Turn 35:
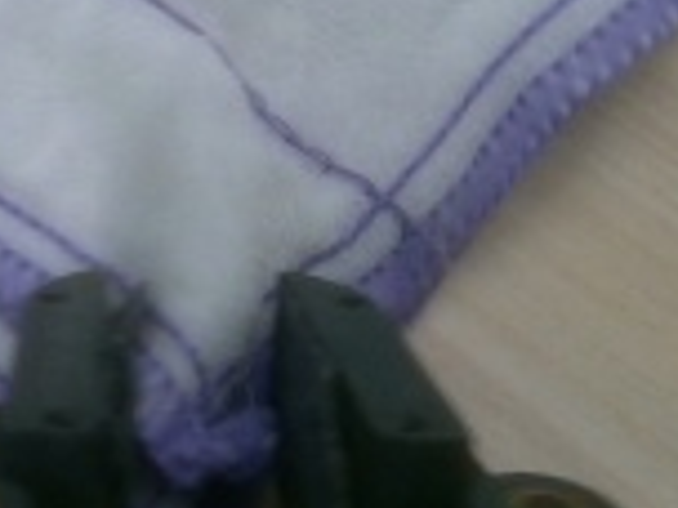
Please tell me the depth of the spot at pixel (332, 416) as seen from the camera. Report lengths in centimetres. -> 8.4 cm
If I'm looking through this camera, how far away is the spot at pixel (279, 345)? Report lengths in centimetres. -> 9.8 cm
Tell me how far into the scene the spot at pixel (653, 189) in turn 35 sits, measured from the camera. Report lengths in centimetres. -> 13.3 cm
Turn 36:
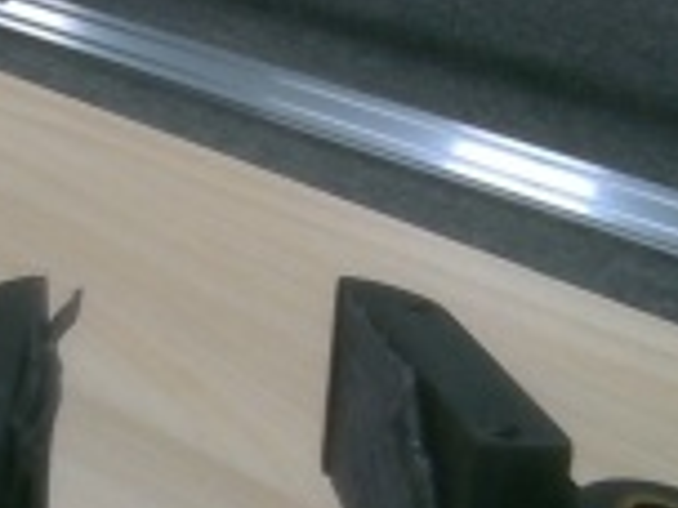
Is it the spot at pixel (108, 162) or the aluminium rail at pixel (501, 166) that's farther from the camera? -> the aluminium rail at pixel (501, 166)
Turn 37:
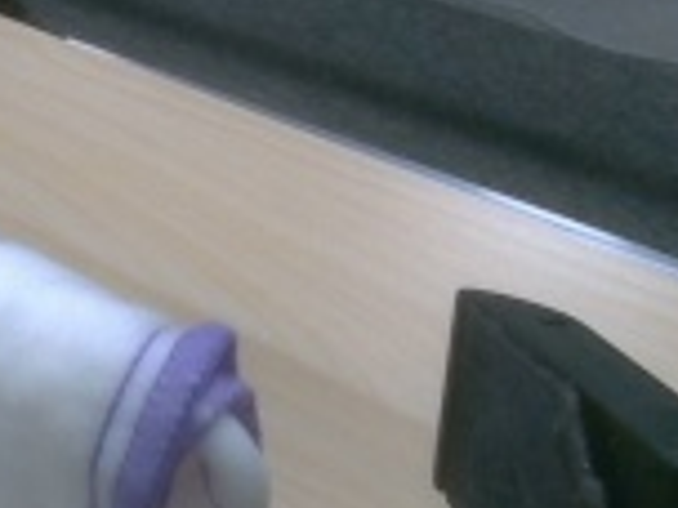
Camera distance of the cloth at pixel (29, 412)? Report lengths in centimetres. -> 14.6 cm
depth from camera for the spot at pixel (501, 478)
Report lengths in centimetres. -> 9.7 cm
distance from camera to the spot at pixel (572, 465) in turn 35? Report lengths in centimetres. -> 11.7 cm
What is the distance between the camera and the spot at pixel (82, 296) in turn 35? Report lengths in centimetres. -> 9.1 cm
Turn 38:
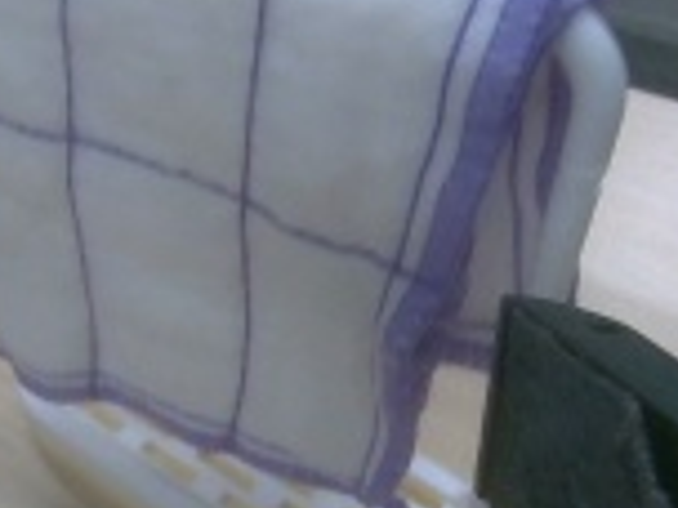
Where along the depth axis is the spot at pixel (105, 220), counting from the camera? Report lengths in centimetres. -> 22.2 cm
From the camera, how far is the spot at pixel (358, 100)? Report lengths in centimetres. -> 17.2 cm
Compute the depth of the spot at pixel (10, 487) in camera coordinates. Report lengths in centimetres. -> 30.3 cm
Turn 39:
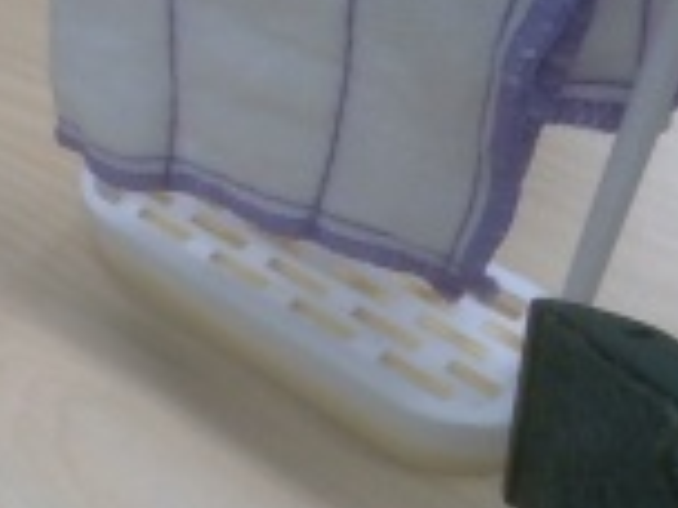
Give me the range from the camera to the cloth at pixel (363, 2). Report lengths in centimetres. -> 20.6 cm
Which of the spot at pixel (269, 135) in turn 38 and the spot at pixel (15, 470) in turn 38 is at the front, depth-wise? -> the spot at pixel (269, 135) in turn 38
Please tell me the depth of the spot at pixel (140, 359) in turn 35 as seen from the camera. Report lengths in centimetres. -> 9.4 cm
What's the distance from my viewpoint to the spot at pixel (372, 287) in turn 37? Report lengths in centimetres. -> 41.2 cm
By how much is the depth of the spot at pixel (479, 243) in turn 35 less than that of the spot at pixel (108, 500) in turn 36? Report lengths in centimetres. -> 17.8 cm
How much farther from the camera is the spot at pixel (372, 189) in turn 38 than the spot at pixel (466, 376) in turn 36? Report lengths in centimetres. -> 9.6 cm
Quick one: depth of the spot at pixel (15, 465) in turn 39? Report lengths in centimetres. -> 26.3 cm
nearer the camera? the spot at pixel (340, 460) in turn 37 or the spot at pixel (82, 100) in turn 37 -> the spot at pixel (340, 460) in turn 37
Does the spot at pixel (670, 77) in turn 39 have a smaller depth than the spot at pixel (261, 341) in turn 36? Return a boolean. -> true
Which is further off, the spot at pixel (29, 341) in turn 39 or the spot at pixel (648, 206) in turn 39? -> the spot at pixel (648, 206) in turn 39
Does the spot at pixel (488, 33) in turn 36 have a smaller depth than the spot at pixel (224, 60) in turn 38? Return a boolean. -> false
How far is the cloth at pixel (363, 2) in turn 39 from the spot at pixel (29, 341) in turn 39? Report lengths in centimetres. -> 15.4 cm
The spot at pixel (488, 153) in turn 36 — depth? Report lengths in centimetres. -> 122.3 cm
